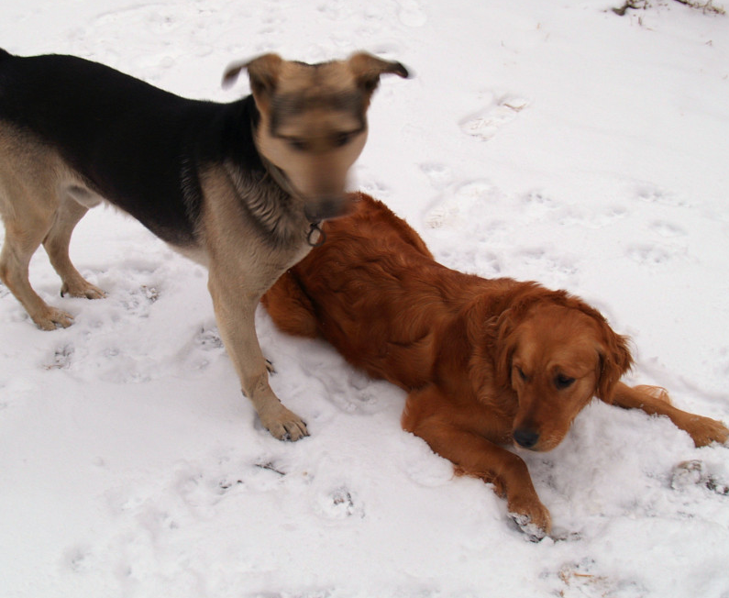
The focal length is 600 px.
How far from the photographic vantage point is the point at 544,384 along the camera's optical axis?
2.61 m

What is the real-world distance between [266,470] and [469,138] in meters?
3.34

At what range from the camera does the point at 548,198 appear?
4.48m

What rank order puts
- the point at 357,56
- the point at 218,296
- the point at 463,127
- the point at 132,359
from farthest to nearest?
the point at 463,127, the point at 132,359, the point at 218,296, the point at 357,56

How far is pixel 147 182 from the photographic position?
2.78 m

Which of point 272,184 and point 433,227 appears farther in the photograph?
point 433,227

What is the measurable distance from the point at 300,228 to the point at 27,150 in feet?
4.73

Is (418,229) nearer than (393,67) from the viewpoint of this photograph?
No

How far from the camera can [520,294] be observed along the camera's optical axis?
2.90 meters

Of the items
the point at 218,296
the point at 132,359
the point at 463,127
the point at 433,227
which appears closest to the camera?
the point at 218,296

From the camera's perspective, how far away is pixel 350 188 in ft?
8.25

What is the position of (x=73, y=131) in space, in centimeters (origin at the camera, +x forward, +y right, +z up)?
(284, -135, 77)

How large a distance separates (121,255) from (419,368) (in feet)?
7.10

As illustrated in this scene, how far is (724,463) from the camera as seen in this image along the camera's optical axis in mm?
2818

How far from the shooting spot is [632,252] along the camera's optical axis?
404 cm

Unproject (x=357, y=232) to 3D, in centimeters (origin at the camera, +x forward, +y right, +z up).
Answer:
(345, -4, 38)

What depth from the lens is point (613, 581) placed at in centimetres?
241

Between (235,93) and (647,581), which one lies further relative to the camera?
(235,93)

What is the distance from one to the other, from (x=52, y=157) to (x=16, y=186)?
259mm

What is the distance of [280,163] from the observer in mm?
2325

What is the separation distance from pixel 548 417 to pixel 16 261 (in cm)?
283

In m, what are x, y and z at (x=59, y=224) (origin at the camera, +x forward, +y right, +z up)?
(3.47, -1.74, 0.42)

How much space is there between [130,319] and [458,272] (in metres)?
1.94
